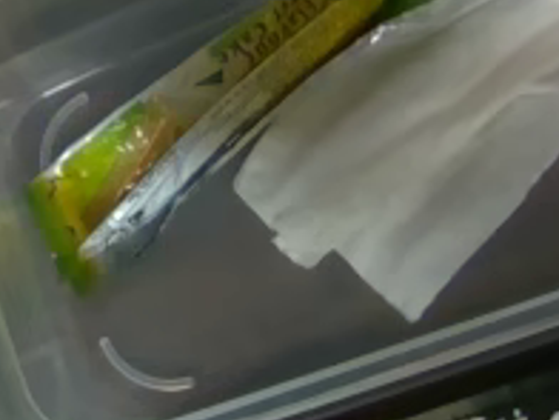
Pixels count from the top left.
Tell me which of the spot at pixel (549, 301) and the spot at pixel (469, 290) sits nearer to the lens.
It's the spot at pixel (549, 301).
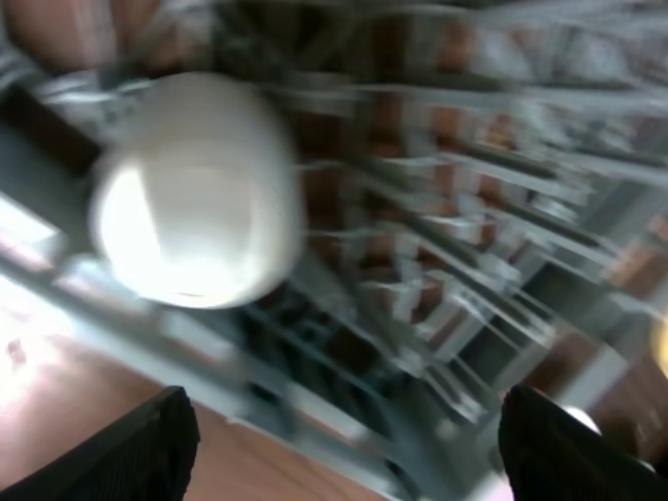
Tell me which of the spot at pixel (334, 451) and the spot at pixel (18, 365) sits nearer to the lens.
It's the spot at pixel (334, 451).
